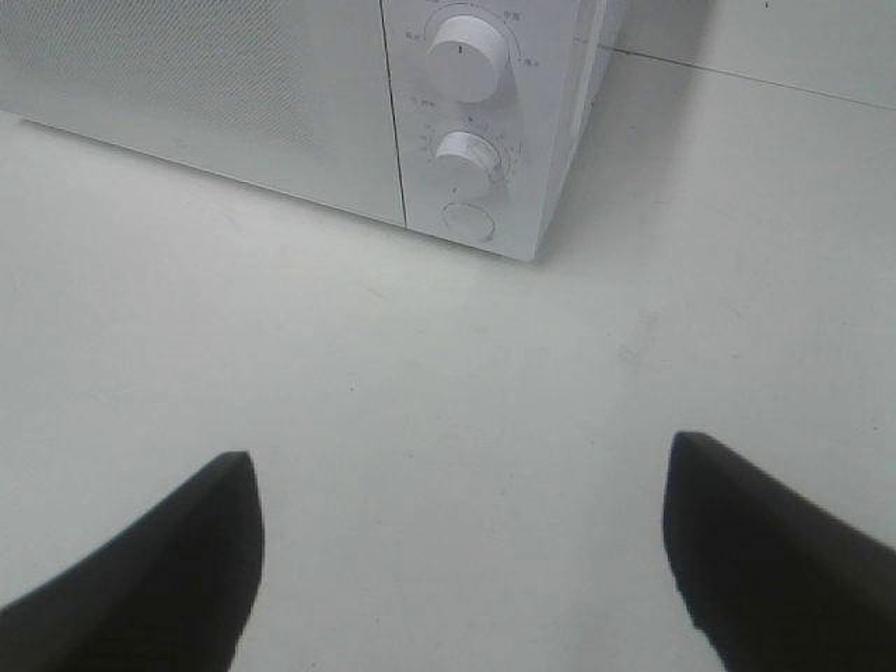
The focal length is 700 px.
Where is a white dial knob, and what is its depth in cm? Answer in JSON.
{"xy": [468, 59], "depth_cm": 33.0}
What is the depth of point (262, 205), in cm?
51.6
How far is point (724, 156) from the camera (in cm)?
55.7
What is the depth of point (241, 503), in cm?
12.3
